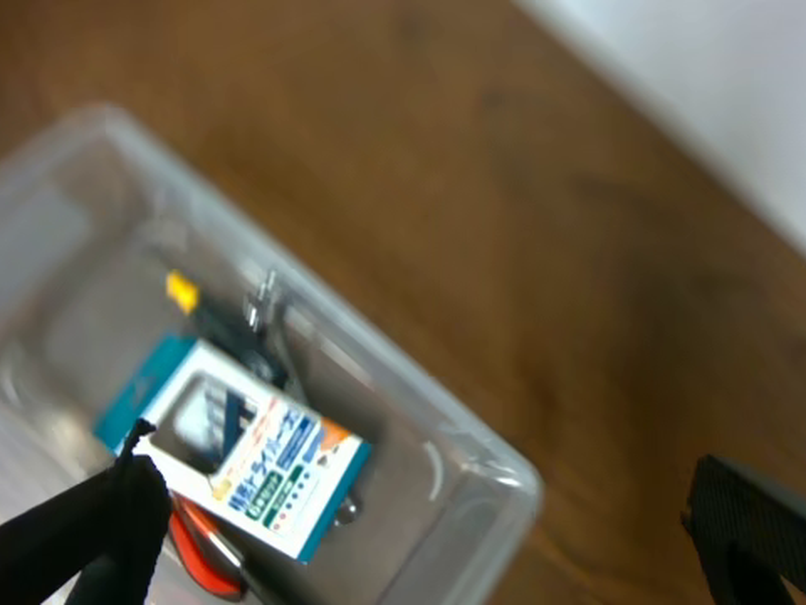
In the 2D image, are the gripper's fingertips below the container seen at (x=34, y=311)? yes
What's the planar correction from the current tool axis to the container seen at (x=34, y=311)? left 9.9 inches / down 3.1 inches
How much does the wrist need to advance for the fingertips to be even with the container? 9.4 inches
